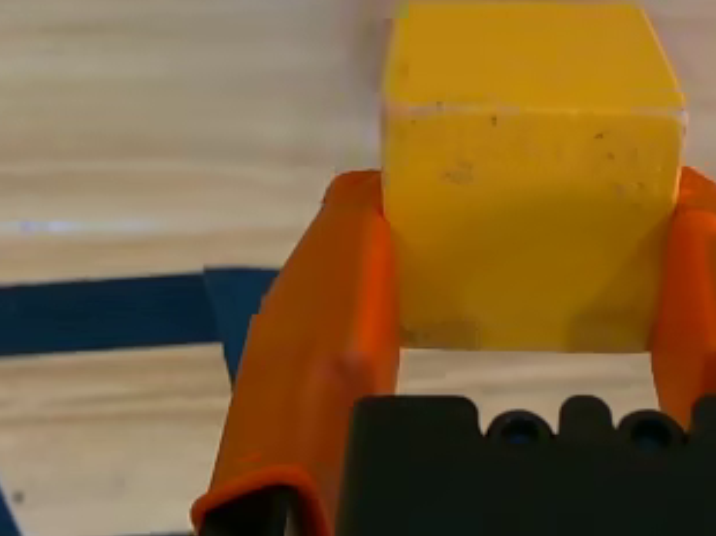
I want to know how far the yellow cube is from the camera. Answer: about 0.123 meters
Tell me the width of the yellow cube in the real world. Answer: about 0.040 meters
